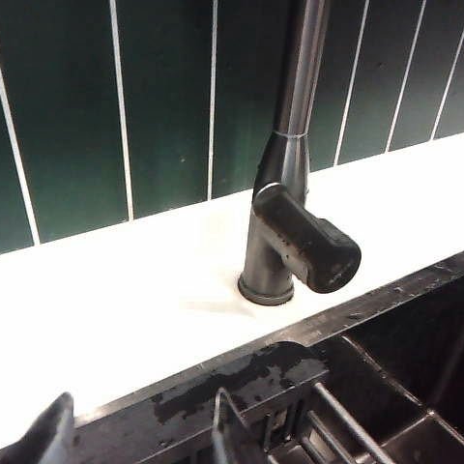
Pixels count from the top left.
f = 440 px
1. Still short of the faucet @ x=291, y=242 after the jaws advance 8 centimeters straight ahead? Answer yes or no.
Yes.
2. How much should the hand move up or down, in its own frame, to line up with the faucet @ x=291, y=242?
Down by 5.2 centimeters.
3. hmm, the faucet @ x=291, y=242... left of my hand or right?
right
